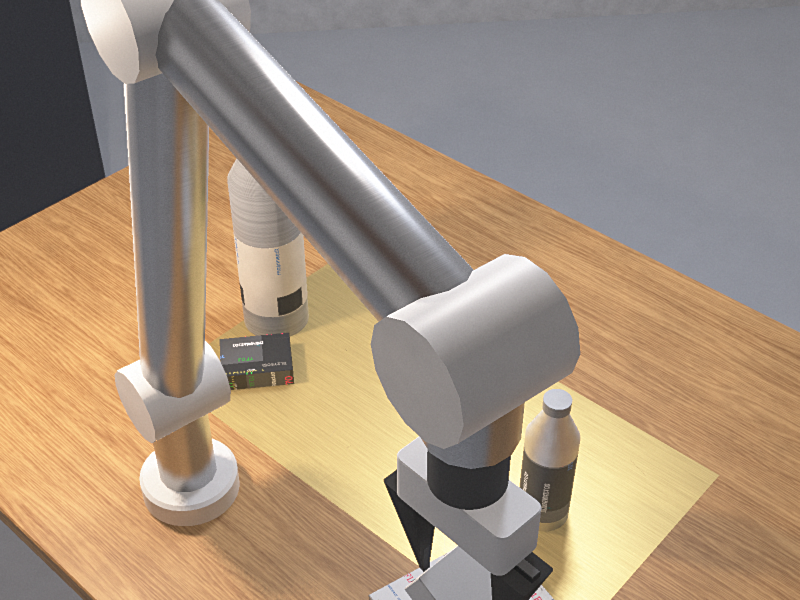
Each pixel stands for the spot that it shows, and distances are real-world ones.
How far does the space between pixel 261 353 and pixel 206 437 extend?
0.229 metres

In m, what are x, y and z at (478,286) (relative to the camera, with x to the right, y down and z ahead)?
(0.045, -0.008, 0.651)

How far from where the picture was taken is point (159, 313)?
3.448ft

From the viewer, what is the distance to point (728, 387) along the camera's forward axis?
144.2 centimetres

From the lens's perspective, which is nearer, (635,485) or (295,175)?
(295,175)

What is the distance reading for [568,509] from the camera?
1.269m

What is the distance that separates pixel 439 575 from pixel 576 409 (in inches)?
24.50

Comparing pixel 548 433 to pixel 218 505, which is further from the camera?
pixel 218 505

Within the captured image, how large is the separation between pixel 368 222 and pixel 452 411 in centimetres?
13.1

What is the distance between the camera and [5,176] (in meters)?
2.743

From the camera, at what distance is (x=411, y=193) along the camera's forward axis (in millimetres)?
1758

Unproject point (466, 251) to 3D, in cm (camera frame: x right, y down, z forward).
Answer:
(9.7, -7.1, 164.9)

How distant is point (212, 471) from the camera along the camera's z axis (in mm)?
1276

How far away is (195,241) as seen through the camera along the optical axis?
38.89 inches

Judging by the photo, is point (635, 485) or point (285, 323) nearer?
point (635, 485)

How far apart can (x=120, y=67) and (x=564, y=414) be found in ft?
1.927

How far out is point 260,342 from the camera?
4.803 ft
